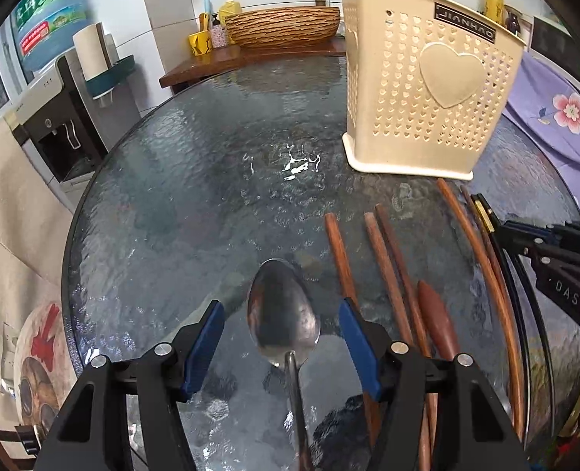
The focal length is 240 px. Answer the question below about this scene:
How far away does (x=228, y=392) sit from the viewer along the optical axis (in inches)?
4.07

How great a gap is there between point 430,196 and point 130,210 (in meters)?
0.272

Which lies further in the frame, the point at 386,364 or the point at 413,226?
the point at 413,226

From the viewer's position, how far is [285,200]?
17.8 cm

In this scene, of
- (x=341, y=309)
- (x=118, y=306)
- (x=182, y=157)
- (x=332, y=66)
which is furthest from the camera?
(x=332, y=66)

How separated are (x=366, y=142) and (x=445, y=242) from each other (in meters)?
0.098

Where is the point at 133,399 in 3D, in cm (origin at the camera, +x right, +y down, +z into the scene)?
(-9.8, 10.3, 9.7)

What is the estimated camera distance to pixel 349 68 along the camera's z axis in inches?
5.96

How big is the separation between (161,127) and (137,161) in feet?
0.281

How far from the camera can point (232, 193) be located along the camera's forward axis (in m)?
0.188

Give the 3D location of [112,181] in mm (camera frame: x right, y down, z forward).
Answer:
(-217, -68, 224)

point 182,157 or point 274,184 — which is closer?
point 274,184

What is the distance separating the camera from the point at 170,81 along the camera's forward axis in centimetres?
55.7

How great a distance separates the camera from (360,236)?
0.510 feet

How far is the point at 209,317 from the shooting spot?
96mm

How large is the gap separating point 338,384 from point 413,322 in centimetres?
5.4

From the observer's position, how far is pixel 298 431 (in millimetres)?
90
